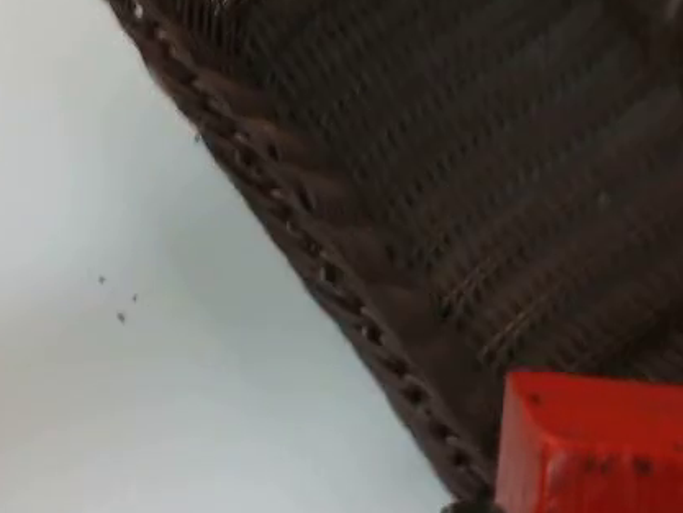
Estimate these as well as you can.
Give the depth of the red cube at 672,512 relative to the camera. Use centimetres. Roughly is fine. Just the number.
10
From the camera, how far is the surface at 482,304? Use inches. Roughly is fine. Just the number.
14
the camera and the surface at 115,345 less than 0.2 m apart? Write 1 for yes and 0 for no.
0
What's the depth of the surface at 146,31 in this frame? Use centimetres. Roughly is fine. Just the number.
34
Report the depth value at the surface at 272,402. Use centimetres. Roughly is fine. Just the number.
36
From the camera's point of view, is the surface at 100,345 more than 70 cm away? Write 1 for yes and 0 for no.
0
